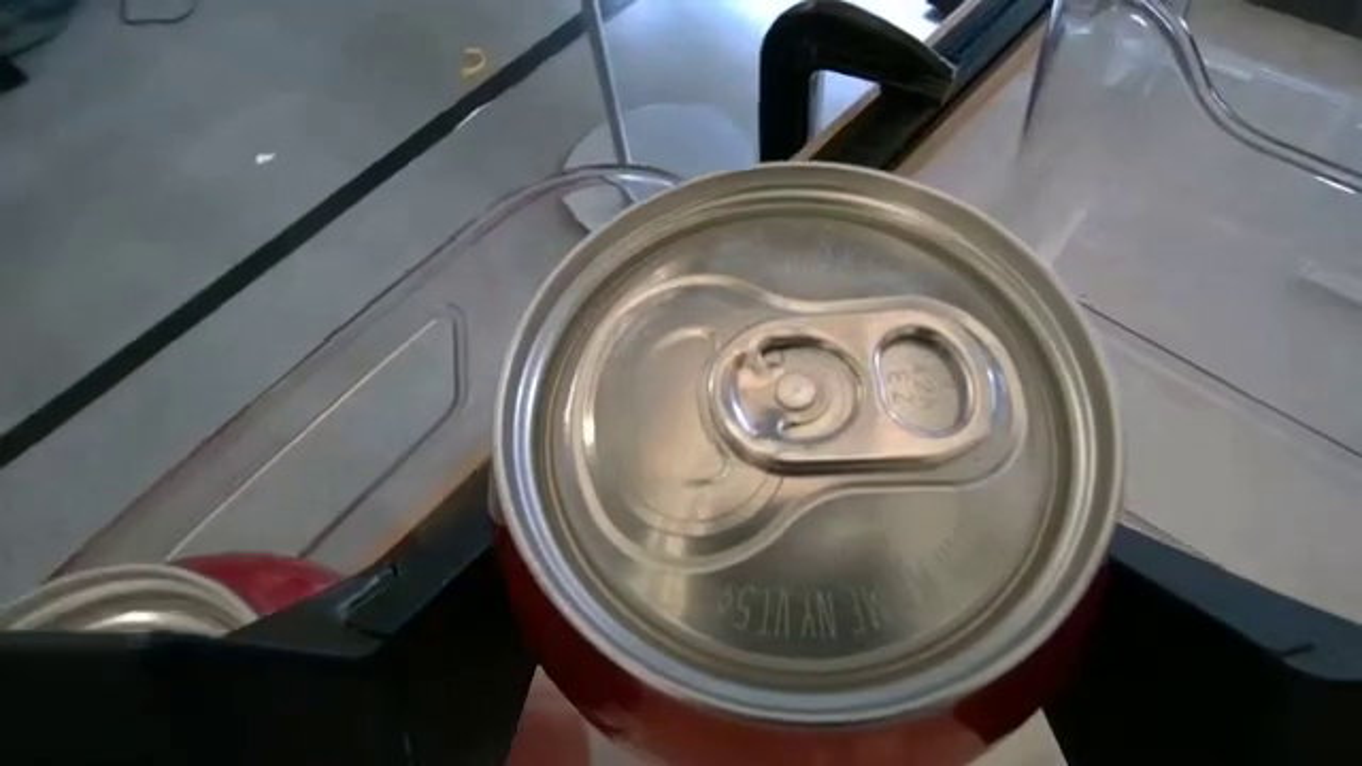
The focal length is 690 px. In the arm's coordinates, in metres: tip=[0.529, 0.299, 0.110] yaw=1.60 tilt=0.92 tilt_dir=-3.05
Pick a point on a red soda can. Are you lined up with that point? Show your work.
Red soda can: at (799, 426)
Going straight down, the gripper lands at: (750, 510)
Error right in the picture ≈ 0.005 m
Error up in the picture ≈ -0.013 m, ignoring height (the point only appears above the landing spot because of the viewpoint)
Picture right, in the arm's axes = (cos(yaw), sin(yaw)) = (cos(1.60), sin(1.60)) = (-0.029, 1.000)
Picture up, in the arm's axes = (-sin(yaw), cos(yaw)) = (-1.000, -0.029)
Move = error right × picture right + error up × picture up = 0.005 × (-0.029, 1.000) + (-0.013) × (-1.000, -0.029) = (0.013, 0.005) m
Target = tip + move = (0.529, 0.299) + (0.013, 0.005) = (0.542, 0.304) m
Distance to move = √(0.013² + 0.005²) = 0.014 m
Lined up (within 0.02 m)? 0.014 < 0.02, so yes
